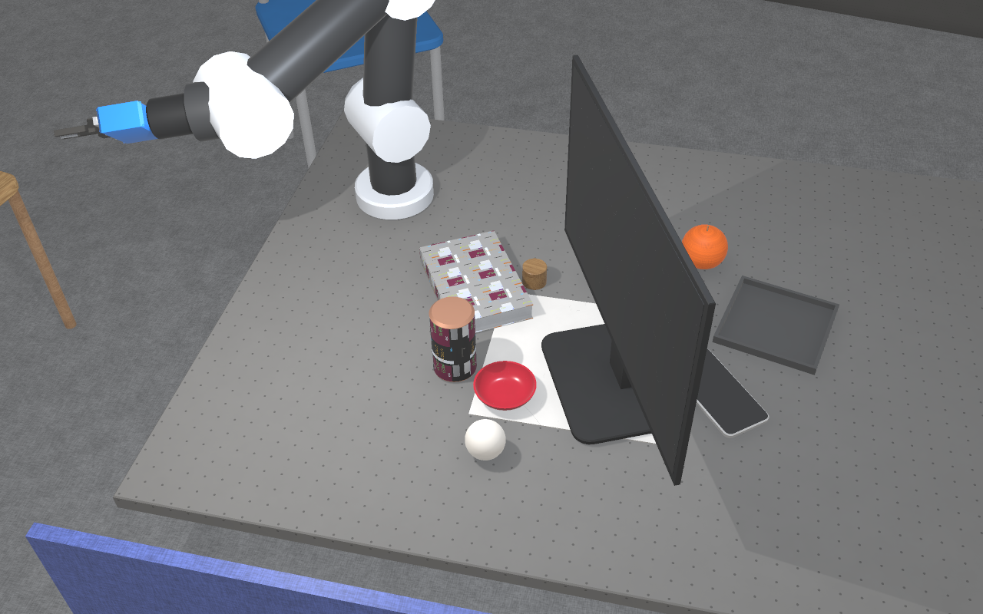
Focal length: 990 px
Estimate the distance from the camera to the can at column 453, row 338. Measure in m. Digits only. 1.42
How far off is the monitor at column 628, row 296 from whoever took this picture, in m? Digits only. 1.30
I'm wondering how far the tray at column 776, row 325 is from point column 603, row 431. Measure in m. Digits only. 0.36
